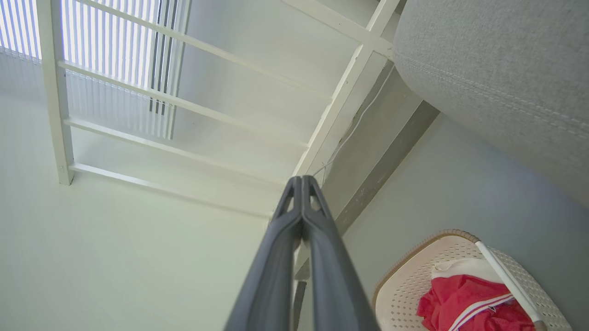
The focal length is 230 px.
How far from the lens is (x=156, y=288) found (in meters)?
0.866

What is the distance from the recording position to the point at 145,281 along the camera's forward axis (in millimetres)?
858

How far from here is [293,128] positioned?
104.3 centimetres

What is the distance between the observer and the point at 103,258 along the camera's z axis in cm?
83.4

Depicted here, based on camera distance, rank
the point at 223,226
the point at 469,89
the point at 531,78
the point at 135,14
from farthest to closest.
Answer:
the point at 223,226 → the point at 135,14 → the point at 469,89 → the point at 531,78

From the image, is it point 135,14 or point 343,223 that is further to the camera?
point 343,223

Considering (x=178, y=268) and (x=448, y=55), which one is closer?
(x=448, y=55)

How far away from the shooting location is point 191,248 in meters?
0.936

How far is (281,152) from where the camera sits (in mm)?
1106

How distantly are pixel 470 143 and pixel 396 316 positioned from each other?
1.401ft

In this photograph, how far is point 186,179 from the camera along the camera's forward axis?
0.972 meters

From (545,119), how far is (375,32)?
593mm

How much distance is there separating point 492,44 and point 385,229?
0.614 metres

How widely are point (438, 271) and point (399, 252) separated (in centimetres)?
20.0

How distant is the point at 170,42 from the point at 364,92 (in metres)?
0.737

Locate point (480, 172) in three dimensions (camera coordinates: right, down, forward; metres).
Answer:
(0.410, 0.016, 0.483)

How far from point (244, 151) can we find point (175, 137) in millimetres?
311

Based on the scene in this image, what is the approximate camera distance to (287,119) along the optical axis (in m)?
1.018

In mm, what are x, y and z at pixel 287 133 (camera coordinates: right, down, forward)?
(-31, -150, 1050)

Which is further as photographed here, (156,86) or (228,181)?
(228,181)

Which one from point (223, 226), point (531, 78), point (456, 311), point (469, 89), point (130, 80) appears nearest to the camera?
point (531, 78)

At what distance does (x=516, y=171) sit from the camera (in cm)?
41.7

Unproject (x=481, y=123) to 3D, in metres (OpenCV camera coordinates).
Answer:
(0.197, -0.044, 0.231)
